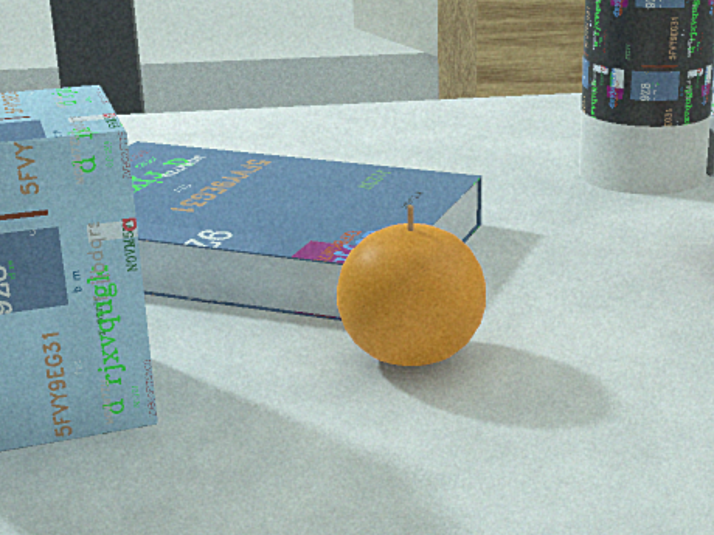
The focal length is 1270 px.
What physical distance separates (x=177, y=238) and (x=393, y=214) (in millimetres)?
102

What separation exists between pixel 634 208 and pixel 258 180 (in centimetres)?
20.7

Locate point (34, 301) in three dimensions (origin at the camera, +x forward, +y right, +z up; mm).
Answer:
(455, -111, -12)

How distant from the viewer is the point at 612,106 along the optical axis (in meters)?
0.71

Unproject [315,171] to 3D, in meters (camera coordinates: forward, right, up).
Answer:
(0.684, -0.022, 0.051)

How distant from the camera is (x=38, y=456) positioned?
467 millimetres

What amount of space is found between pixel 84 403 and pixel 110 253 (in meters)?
0.06

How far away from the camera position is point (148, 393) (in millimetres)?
479

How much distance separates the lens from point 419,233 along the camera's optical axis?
0.51m

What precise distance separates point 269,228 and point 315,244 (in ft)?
0.10

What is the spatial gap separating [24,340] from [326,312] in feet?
0.50

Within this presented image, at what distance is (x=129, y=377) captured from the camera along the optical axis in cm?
47.5

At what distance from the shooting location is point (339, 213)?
620mm

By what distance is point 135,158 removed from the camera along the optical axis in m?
0.71

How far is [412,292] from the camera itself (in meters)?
0.49

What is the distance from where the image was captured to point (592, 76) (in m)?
0.72

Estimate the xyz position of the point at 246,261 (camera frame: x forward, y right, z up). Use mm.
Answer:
(579, -49, 3)
